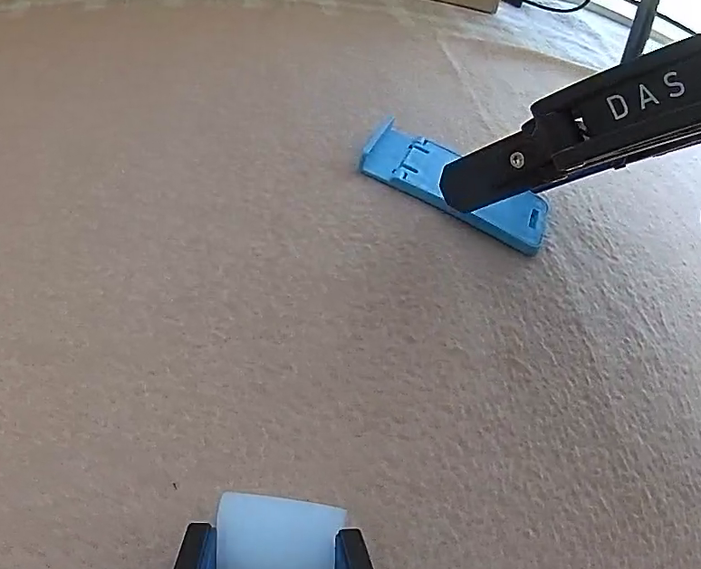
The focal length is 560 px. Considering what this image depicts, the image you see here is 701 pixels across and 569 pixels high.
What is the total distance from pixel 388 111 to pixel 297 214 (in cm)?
8.8

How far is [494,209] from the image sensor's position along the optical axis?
0.204 meters

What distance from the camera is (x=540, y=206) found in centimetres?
21.2

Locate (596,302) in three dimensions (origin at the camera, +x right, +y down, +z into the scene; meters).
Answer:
(0.096, 0.004, 0.202)

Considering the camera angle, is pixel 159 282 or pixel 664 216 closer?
pixel 159 282

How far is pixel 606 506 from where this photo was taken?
0.148m

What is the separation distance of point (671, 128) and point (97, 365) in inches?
6.35

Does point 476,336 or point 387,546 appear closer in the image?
point 387,546

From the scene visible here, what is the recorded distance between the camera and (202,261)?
167 mm

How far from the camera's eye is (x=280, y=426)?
0.456 feet

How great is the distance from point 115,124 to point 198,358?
0.379ft

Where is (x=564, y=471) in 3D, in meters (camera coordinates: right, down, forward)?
(0.066, 0.053, 0.151)

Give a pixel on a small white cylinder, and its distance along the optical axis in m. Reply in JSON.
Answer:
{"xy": [277, 544], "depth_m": 0.108}

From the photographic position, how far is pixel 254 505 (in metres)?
0.114

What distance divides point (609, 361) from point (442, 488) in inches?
3.47

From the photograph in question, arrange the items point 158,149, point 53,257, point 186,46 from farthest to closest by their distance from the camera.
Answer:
point 186,46
point 158,149
point 53,257

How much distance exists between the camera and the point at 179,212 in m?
0.178

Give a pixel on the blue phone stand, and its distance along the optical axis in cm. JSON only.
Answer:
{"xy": [402, 164], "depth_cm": 21.4}

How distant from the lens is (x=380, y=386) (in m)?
0.154
